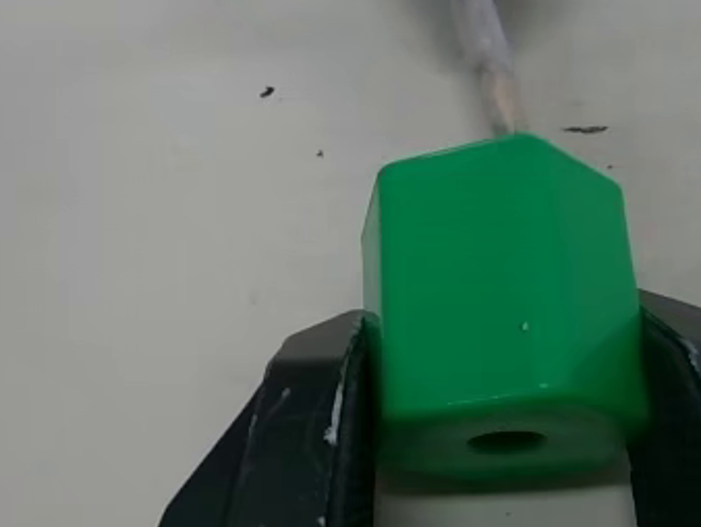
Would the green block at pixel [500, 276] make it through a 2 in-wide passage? yes
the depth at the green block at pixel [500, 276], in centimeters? It's about 7.9 cm away.
